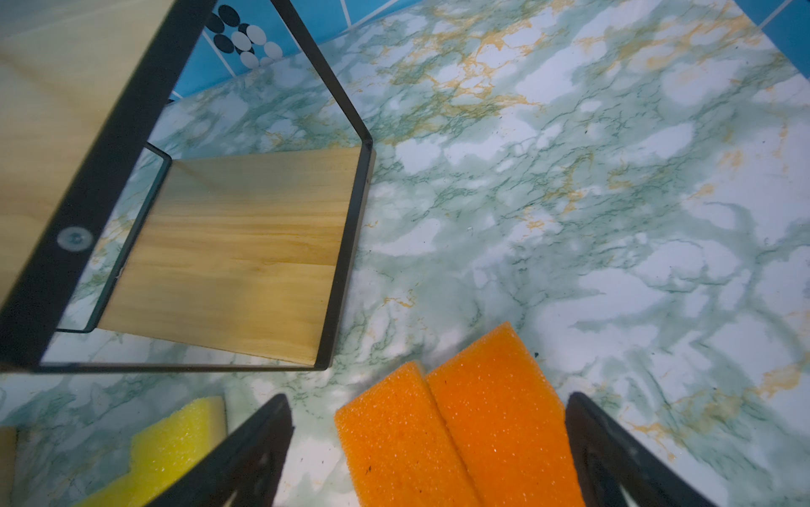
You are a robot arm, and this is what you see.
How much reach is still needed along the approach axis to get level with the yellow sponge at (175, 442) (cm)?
7.3 cm
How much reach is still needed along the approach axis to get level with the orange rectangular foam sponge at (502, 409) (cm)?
5.2 cm
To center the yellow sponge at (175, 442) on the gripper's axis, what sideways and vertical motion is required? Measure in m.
0.195 m to the left, then 0.140 m down
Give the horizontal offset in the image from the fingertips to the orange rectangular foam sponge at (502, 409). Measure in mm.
47 mm to the right
